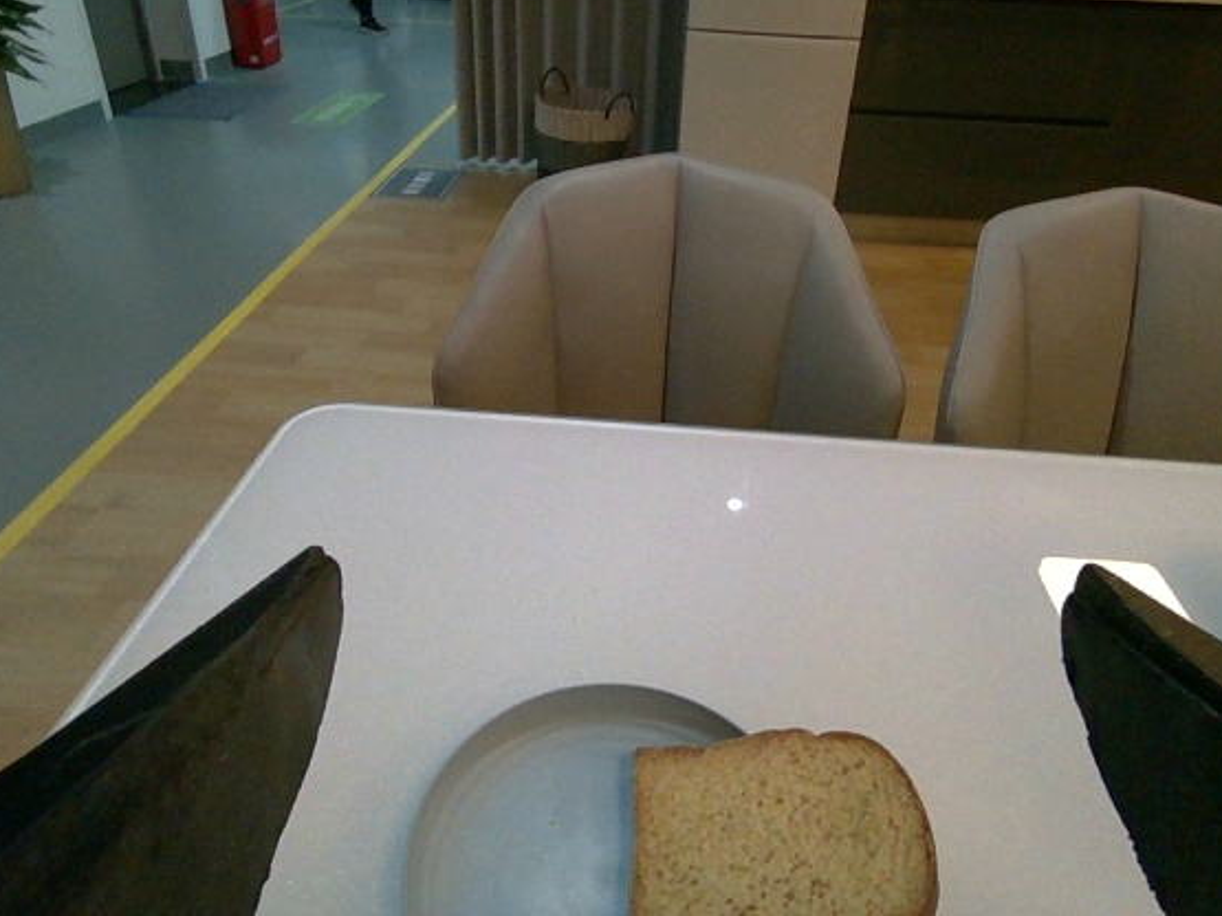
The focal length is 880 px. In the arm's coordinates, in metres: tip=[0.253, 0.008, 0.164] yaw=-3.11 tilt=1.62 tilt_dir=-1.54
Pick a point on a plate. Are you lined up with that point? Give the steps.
Plate: pixel (522, 829)
Going straight down, the gripper lands: below the picture
Error right in the picture ≈ -0.046 m
Error up in the picture ≈ 0.221 m
Picture right, in the arm's axes = (cos(yaw), sin(yaw)) = (cos(-3.11), sin(-3.11)) = (-1.000, -0.032)
Picture up, in the arm's axes = (-sin(yaw), cos(yaw)) = (0.032, -1.000)
Move = error right * picture right + error up * picture up = -0.046 * (-1.000, -0.032) + 0.221 * (0.032, -1.000) = (0.053, -0.220) m
New position = tip + move = (0.253, 0.008) + (0.053, -0.220) = (0.306, -0.212) m
Distance to move = sqrt(0.053^2 + (-0.220)^2) = 0.226 m
Lined up (within 0.02 m)? 0.226 >= 0.02, so no
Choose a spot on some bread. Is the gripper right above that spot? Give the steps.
Bread: pixel (787, 818)
Going straight down, the gripper lands: below the picture
Error right in the picture ≈ 0.081 m
Error up in the picture ≈ 0.199 m
Picture right, in the arm's axes = (cos(yaw), sin(yaw)) = (cos(-3.11), sin(-3.11)) = (-1.000, -0.032)
Picture up, in the arm's axes = (-sin(yaw), cos(yaw)) = (0.032, -1.000)
Move = error right * picture right + error up * picture up = 0.081 * (-1.000, -0.032) + 0.199 * (0.032, -1.000) = (-0.075, -0.202) m
New position = tip + move = (0.253, 0.008) + (-0.075, -0.202) = (0.178, -0.194) m
Distance to move = sqrt((-0.075)^2 + (-0.202)^2) = 0.215 m
Lined up (within 0.02 m)? 0.215 >= 0.02, so no
